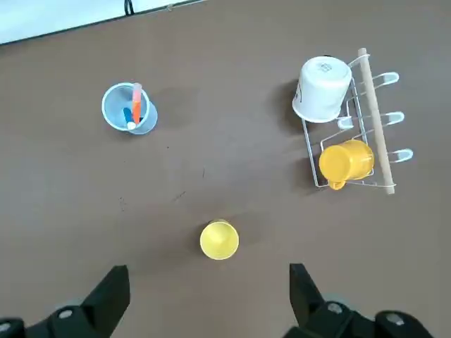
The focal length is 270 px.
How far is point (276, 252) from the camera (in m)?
0.624
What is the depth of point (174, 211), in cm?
61.6
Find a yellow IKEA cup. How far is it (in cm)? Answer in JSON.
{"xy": [347, 161], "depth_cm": 45.7}
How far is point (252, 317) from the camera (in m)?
0.626
